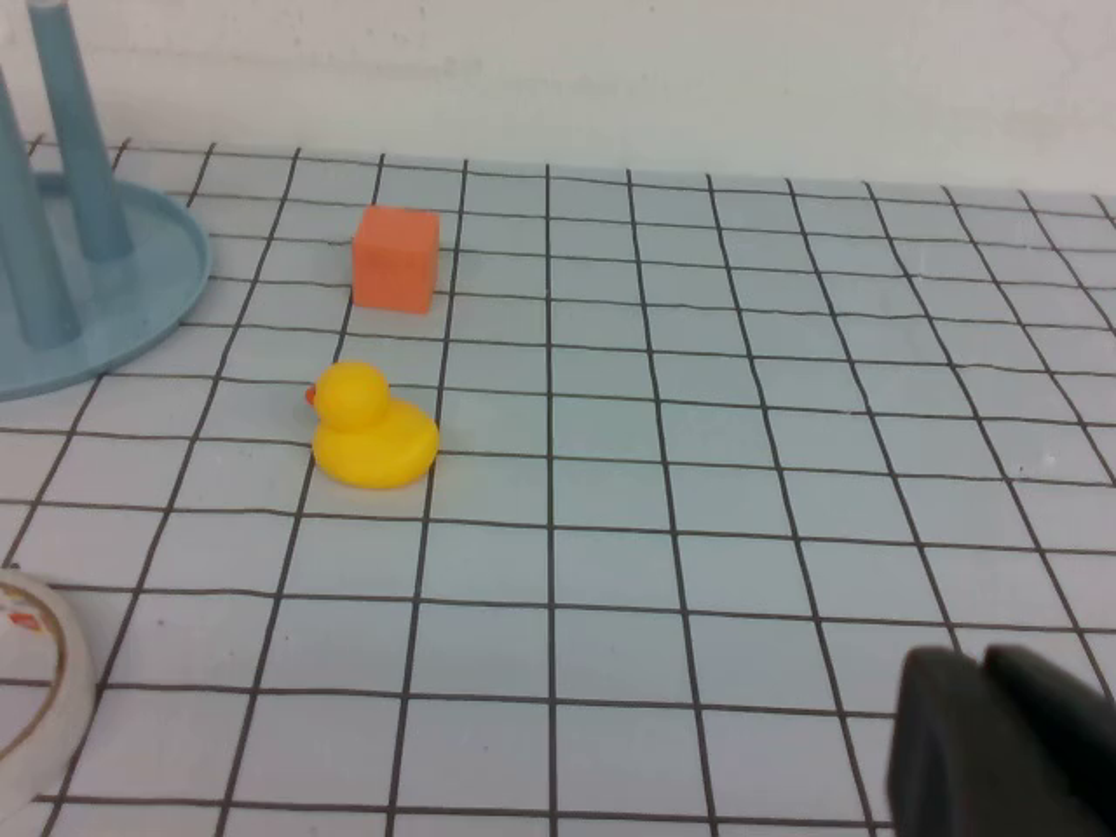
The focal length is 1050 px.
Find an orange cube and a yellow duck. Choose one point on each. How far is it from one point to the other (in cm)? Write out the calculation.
Orange cube: at (396, 239), depth ~ 48.7 cm
Yellow duck: at (374, 440), depth ~ 40.4 cm
Offset in the image plane ~ 9.2 cm
Depth offset = 48.7 - 40.4 = 8.3 cm
Total distance = sqrt(offset in the image plane**2 + depth offset**2) = sqrt(9.2**2 + 8.3**2) = 12.4 cm
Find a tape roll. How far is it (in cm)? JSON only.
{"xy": [37, 618], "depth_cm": 34.3}
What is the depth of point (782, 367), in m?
0.497
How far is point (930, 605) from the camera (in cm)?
39.5
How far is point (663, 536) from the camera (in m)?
0.408
